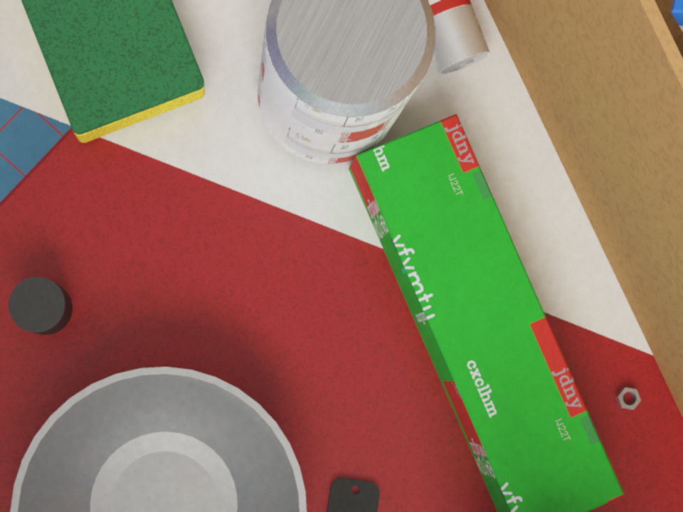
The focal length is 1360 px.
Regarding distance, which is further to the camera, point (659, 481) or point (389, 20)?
point (659, 481)

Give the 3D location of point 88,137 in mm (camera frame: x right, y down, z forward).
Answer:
(-115, -54, 619)

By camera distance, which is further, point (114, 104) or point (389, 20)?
point (114, 104)

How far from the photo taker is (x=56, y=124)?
1284 mm

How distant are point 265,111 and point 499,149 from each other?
0.383ft

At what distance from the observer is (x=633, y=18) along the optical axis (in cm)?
49.3

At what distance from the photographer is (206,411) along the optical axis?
60.6 centimetres

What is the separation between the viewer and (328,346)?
632 millimetres

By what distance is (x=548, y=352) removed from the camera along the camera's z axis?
0.599 m

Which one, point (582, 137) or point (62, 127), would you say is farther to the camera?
point (62, 127)

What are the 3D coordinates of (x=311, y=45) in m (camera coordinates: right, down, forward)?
(-0.012, -0.080, 0.518)

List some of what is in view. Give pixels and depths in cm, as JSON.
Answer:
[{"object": "nut", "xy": [634, 396], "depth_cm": 63.9}, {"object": "battery", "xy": [457, 35], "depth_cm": 62.2}]

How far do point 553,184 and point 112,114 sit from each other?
0.209 m

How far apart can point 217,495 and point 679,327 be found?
219 mm

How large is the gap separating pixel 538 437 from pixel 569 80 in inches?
6.15

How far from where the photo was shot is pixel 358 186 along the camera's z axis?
2.064 ft

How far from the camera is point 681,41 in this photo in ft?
2.151

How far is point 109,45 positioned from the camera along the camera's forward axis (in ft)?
1.989
